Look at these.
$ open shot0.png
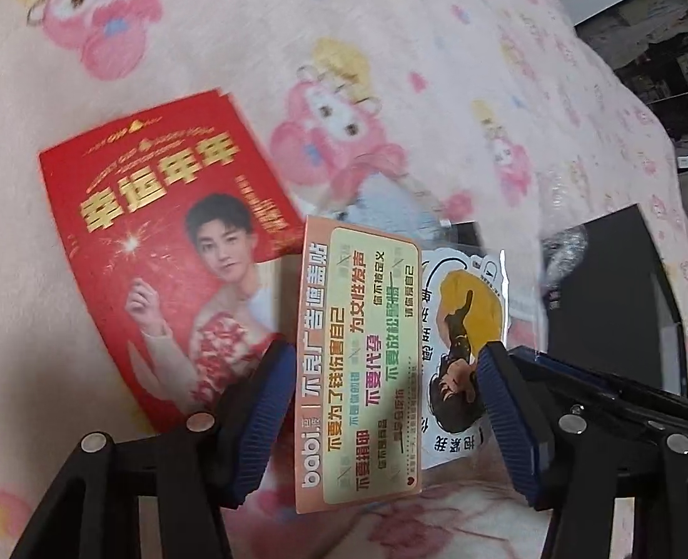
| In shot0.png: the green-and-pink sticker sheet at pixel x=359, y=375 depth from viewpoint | 133 mm |
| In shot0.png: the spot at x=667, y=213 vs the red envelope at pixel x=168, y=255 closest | the red envelope at pixel x=168, y=255 |
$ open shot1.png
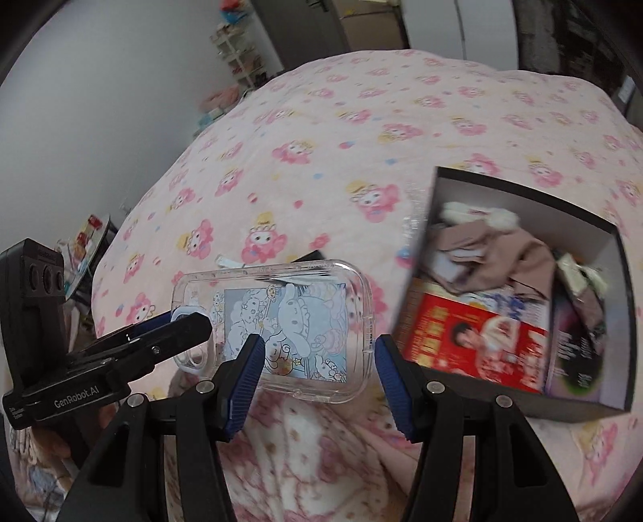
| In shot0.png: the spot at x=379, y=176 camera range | 193 mm |
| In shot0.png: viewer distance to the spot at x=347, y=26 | 198 mm |
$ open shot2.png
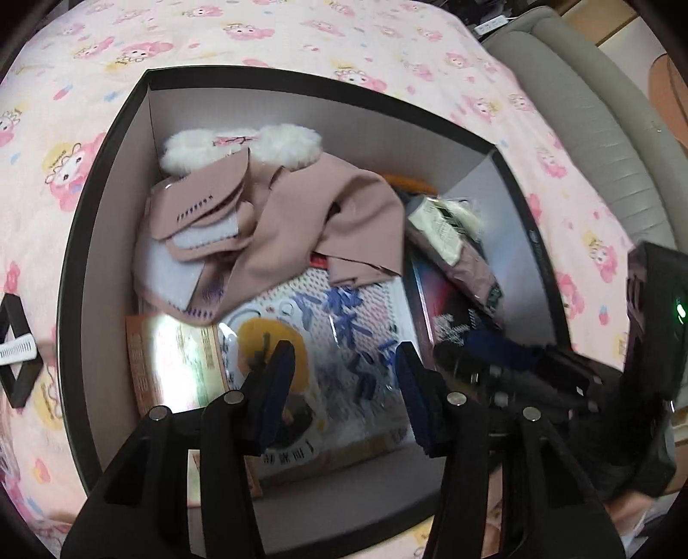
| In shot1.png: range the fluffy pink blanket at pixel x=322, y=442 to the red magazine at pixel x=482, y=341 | 179 mm |
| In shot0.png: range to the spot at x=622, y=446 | 62 mm |
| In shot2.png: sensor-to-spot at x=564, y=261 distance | 314 mm |
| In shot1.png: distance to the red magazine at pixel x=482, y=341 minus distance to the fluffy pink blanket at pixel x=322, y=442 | 30 mm |
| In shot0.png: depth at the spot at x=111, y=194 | 117 mm |
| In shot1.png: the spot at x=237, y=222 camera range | 434 mm |
